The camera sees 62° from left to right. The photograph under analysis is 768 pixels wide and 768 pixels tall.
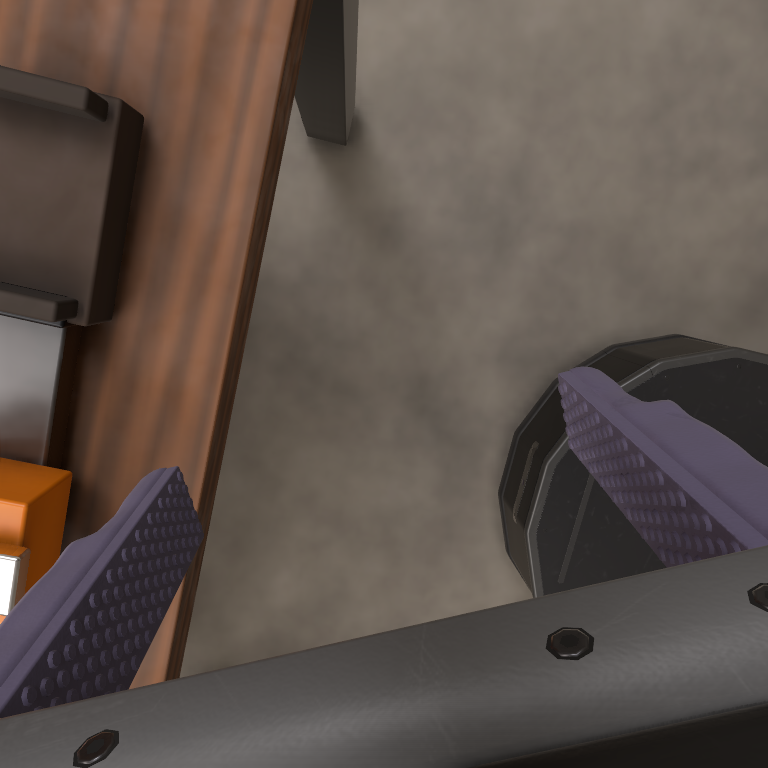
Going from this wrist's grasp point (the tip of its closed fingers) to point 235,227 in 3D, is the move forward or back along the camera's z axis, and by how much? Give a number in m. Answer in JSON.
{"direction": "forward", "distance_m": 0.159}

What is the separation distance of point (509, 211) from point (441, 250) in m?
0.139

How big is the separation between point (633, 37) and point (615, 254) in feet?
1.202

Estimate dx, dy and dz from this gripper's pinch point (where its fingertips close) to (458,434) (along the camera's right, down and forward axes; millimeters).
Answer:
(144, 75, 1018)

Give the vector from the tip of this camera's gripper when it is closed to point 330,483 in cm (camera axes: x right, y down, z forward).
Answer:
(-9.9, 16.8, 102.2)

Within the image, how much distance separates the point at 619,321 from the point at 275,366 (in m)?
0.643

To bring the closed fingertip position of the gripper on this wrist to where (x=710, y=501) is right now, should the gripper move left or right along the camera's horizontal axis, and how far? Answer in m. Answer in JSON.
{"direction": "right", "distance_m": 0.055}

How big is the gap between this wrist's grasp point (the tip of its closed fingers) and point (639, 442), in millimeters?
80

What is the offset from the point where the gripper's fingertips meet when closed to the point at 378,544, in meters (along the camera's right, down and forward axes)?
(-0.008, 0.291, 1.049)

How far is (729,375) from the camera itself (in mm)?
949

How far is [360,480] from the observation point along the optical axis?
1208 millimetres

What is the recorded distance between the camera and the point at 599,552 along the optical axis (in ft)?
3.245

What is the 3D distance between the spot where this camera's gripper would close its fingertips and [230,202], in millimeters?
212

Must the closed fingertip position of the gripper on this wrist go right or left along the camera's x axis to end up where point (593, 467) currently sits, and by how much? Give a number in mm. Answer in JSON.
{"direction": "right", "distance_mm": 55}

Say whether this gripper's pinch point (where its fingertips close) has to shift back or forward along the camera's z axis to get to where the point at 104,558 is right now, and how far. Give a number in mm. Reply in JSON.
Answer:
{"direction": "back", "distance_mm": 48}

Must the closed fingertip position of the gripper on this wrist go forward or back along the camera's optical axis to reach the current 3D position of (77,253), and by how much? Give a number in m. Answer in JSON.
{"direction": "forward", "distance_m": 0.123}

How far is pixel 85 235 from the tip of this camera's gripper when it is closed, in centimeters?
20.9

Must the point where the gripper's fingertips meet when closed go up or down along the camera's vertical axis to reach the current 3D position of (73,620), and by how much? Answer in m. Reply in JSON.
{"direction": "down", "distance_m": 0.023}

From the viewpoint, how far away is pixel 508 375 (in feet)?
3.896

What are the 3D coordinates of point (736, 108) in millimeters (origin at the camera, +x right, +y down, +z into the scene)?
(624, -488, 1123)
